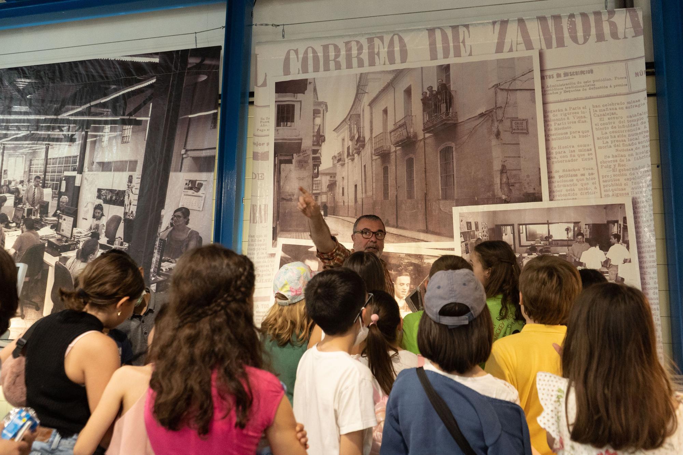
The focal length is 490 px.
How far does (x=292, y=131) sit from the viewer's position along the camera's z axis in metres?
4.01

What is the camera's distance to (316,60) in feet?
13.1

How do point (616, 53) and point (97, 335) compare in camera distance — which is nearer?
point (97, 335)

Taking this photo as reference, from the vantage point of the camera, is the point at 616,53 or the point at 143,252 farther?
the point at 143,252

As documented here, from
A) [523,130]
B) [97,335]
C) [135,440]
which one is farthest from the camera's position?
[523,130]

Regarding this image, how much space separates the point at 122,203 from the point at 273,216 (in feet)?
4.42

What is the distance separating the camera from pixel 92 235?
14.0ft

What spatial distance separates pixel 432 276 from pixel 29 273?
13.6 ft

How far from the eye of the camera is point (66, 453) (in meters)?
1.48

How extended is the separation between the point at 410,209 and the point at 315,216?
118 cm

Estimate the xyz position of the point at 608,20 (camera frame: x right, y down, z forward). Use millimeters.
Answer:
(1864, -1445, 3457)

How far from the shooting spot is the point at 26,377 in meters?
1.53

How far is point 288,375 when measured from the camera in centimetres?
202

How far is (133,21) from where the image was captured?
183 inches

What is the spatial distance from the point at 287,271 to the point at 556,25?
2786 mm

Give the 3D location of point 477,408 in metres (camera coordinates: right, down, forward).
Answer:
(0.34, 0.46, 1.25)

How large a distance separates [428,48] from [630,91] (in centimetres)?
144

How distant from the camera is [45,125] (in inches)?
178

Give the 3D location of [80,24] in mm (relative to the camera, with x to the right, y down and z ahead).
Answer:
(-2519, -1961, 4770)

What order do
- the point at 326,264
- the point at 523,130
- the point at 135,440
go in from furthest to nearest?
the point at 523,130
the point at 326,264
the point at 135,440

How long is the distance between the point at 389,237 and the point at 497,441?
2.61 m

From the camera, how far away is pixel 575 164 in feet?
11.3

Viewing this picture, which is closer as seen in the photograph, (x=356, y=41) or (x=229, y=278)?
(x=229, y=278)
